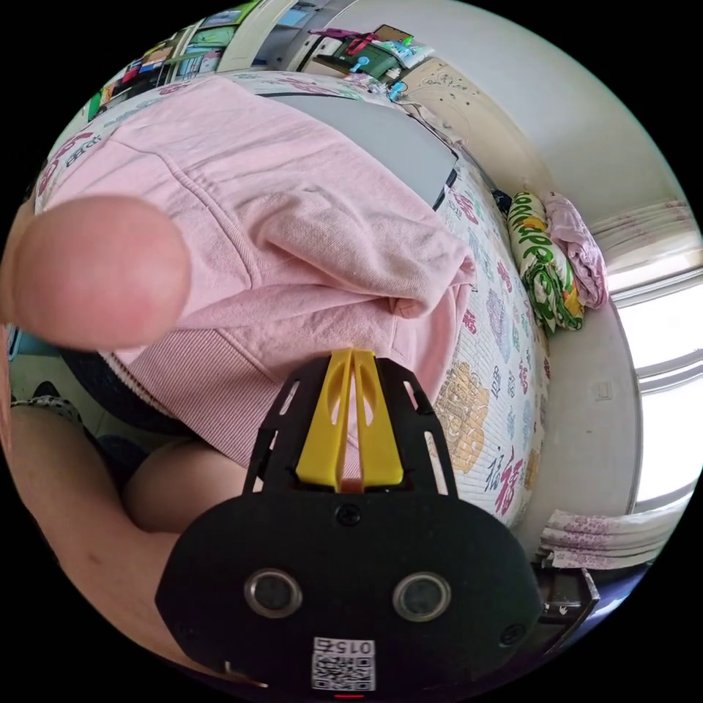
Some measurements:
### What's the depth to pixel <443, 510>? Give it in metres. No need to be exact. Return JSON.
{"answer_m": 0.04}

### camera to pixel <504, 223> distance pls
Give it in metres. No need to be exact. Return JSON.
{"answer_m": 0.98}

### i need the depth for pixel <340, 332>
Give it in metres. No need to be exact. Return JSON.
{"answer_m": 0.19}

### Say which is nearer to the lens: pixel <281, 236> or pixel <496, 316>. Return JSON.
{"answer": "pixel <281, 236>"}

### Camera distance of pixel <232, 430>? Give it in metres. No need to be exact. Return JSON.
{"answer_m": 0.14}

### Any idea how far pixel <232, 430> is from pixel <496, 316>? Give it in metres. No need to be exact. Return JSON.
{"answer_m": 0.60}

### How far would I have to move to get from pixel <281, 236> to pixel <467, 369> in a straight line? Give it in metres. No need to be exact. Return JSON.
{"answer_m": 0.35}

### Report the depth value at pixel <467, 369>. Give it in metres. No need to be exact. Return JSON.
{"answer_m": 0.33}

